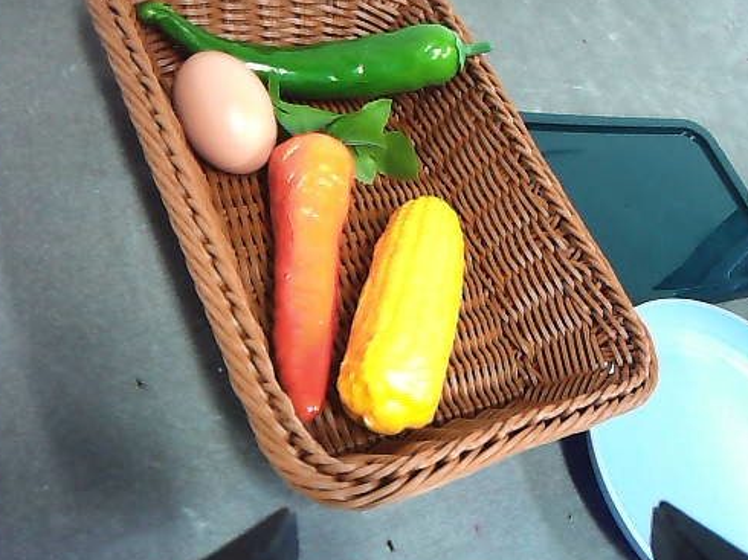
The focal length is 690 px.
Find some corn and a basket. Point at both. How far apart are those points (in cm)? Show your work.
Corn: pixel (405, 315), depth ~ 29.5 cm
Basket: pixel (564, 321), depth ~ 36.2 cm
Offset in the image plane ~ 7.6 cm
Depth offset = 36.2 - 29.5 = 6.7 cm
Distance = sqrt(offset in the image plane**2 + depth offset**2) = sqrt(7.6**2 + 6.7**2) = 10.1 cm
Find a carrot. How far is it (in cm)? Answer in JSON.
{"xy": [307, 258], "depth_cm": 30.7}
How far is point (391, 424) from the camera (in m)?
0.282
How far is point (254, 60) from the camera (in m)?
0.360
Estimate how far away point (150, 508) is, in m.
0.272
